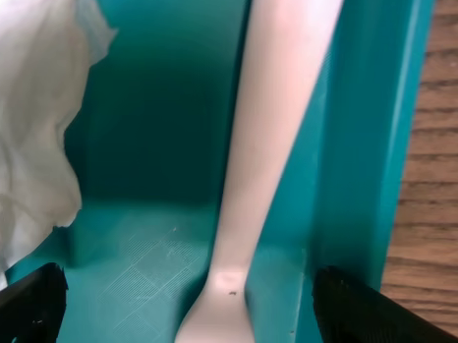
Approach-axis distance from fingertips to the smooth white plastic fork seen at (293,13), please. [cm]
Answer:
~1.5 cm
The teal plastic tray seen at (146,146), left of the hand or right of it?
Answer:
left
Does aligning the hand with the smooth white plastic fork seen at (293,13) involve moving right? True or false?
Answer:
true
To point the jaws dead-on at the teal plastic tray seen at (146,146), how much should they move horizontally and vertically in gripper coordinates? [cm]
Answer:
left: 1.2 cm / up: 3.7 cm
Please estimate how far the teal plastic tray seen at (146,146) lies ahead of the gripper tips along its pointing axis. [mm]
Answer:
~15 mm
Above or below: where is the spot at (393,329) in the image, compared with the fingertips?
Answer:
below
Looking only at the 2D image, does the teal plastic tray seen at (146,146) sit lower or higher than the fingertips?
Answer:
higher
